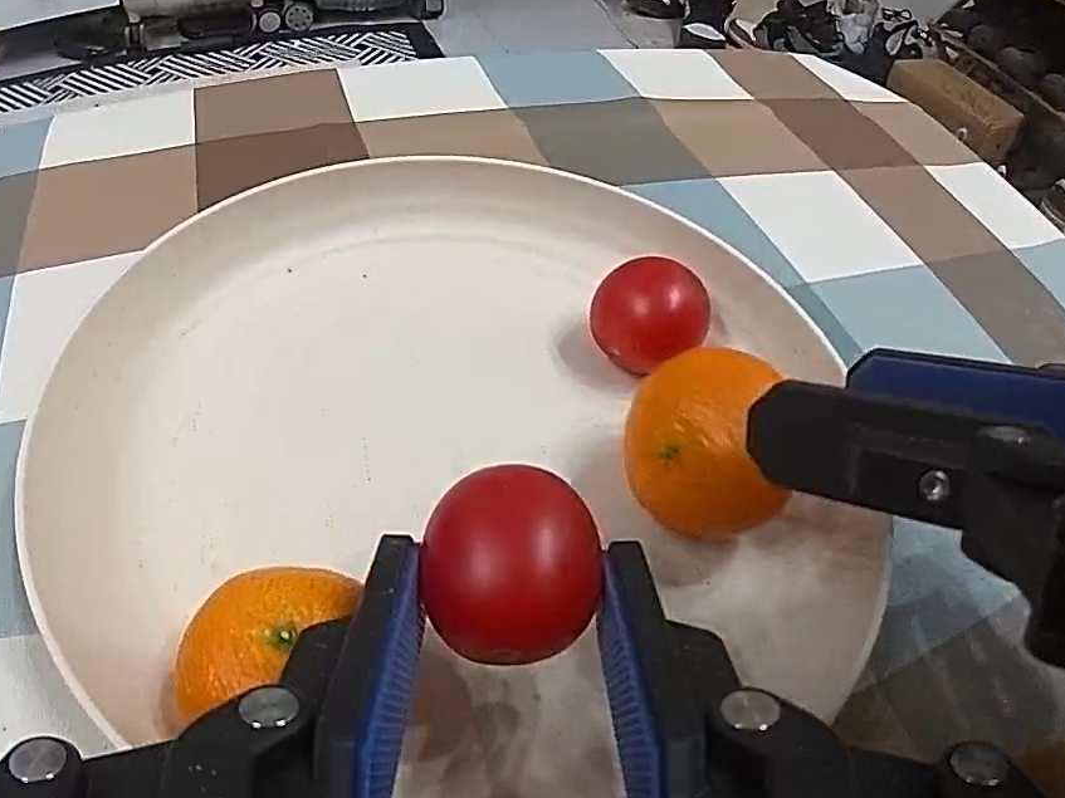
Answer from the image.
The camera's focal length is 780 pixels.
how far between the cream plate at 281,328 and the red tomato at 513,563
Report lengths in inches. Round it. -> 6 in
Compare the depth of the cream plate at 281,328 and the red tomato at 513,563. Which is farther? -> the cream plate
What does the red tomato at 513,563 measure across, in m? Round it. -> 0.03 m
